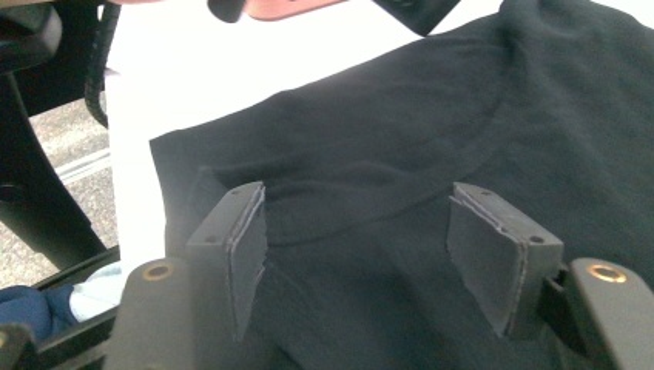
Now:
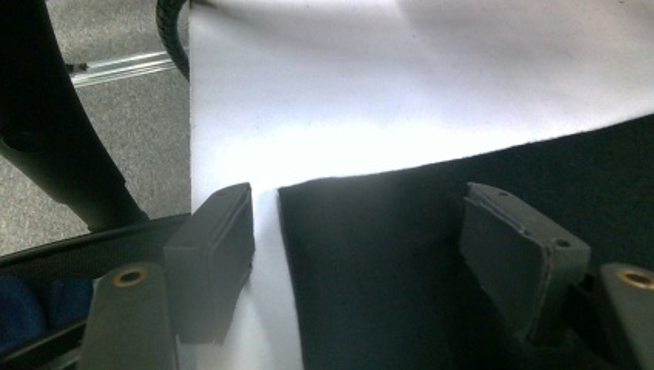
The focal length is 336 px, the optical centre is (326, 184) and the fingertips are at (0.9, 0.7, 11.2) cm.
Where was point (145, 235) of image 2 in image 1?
[110, 258]
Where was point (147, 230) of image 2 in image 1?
[110, 255]
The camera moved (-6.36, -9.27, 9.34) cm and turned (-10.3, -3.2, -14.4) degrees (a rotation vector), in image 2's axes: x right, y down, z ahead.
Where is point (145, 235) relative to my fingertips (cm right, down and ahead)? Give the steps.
Match in image 1: (110, 258)
Lens distortion: small
Corrected for the turn = (110, 258) rotated by (10.3, 3.2, 14.4) degrees = (134, 145)
Disparity in y = 145 - 235 = -90 px
Pixels from centre = 145 - 184 = -39 px
Depth = (focal length * move down - pixels from centre * move ahead) / disparity = (336 * (-9.27) - (-39) * 9.34) / (-90) = (-3114.72 - (-364.26)) / (-90) = -2750.46 / (-90) = 30.6 cm
Right of the camera = (x - centre x) * depth / focal length = (145 - 326) * 30.6 / 336 = -16.5 cm
Down from the camera = (y - centre y) * depth / focal length = (235 - 184) * 30.6 / 336 = 4.6 cm
Offset = (right, down, depth) - fingertips = (-16.5, 4.6, 30.6) - (0.9, 0.7, 11.2) = (-17.4, 3.9, 19.4) cm
Is that point where the fingertips would close? no
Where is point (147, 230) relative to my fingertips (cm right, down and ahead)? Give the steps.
Match in image 1: (110, 255)
Lens distortion: small
Corrected for the turn = (110, 255) rotated by (10.3, 3.2, 14.4) degrees = (134, 142)
Disparity in y = 142 - 230 = -88 px
Pixels from centre = 142 - 184 = -42 px
Depth = (focal length * move down - pixels from centre * move ahead) / disparity = (336 * (-9.27) - (-42) * 9.34) / (-88) = (-3114.72 - (-392.28)) / (-88) = -2722.44 / (-88) = 30.9 cm
Right of the camera ≈ -16.6 cm
Down from the camera ≈ 4.3 cm
Offset = (right, down, depth) - fingertips = (-16.6, 4.3, 30.9) - (0.9, 0.7, 11.2) = (-17.5, 3.6, 19.7) cm
Is that point where the fingertips would close? no
